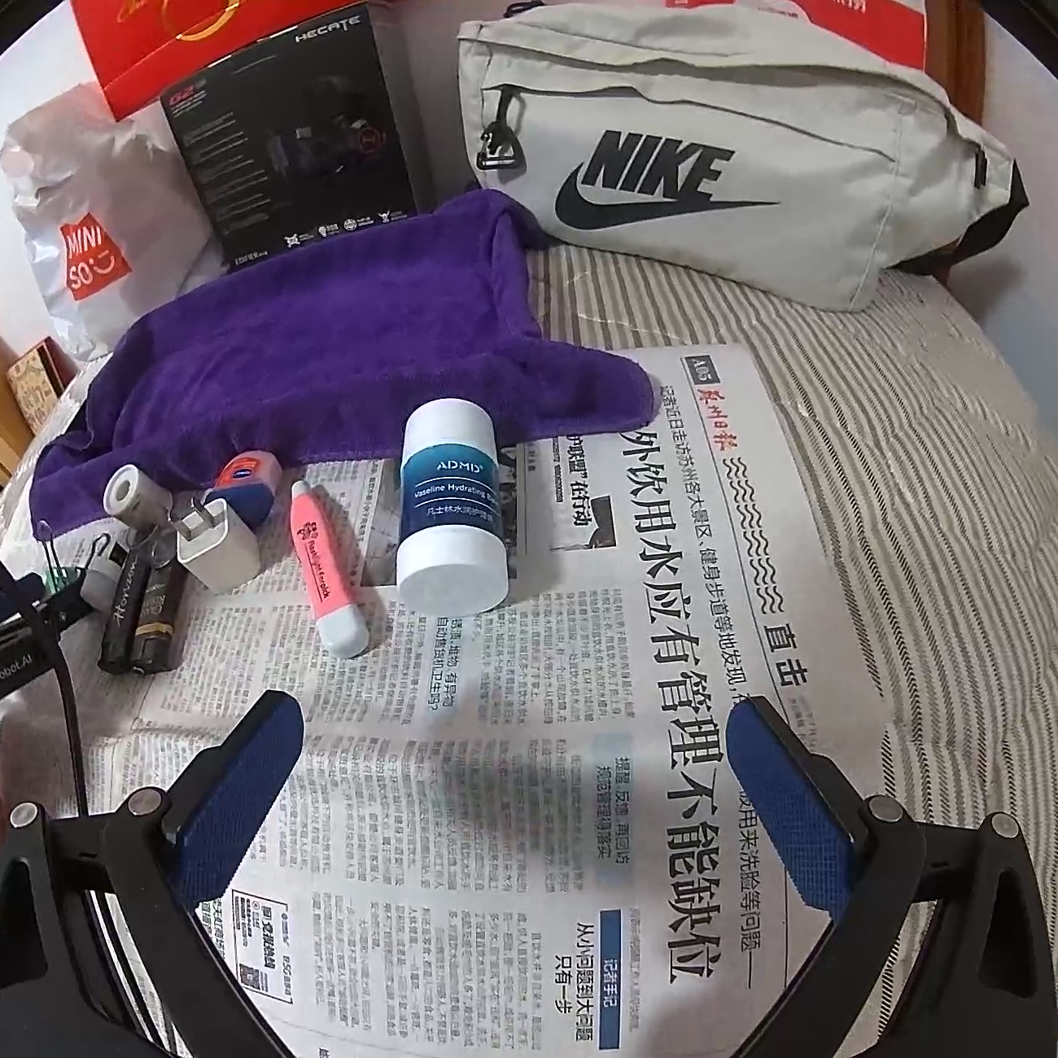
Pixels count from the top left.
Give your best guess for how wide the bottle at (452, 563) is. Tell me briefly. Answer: About 0.032m across.
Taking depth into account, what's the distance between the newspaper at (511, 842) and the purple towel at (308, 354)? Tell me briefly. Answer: ~0.281m
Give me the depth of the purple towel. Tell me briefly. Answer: Looks like 0.272m.
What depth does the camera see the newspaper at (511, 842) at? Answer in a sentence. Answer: It's roughly 0.127m from the lens.
